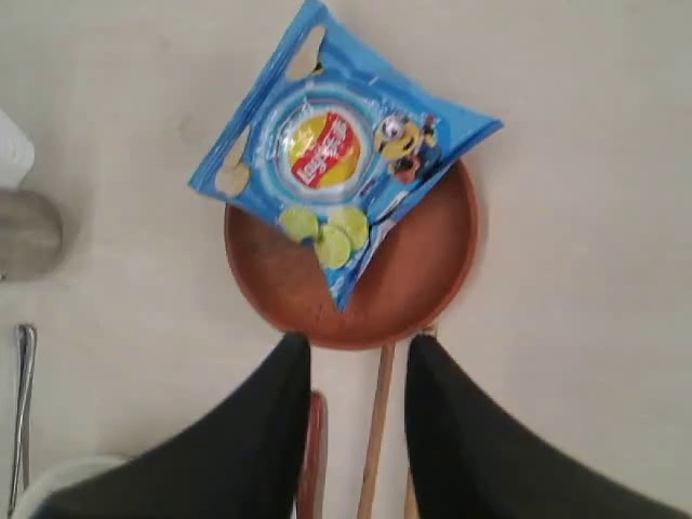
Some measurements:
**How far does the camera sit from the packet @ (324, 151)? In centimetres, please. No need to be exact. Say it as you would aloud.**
Twenty-eight centimetres.

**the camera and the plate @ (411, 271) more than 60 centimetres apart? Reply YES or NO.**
NO.

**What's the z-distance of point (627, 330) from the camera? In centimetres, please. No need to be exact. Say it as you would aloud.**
Twenty-nine centimetres.

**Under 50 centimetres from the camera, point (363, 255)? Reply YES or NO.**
YES.

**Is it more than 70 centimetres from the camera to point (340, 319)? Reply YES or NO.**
NO.

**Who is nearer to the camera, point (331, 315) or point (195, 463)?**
Point (195, 463).

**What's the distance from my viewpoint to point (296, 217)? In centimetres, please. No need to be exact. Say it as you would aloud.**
Twenty-eight centimetres.

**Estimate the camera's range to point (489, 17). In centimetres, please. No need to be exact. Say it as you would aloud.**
Thirty-two centimetres.

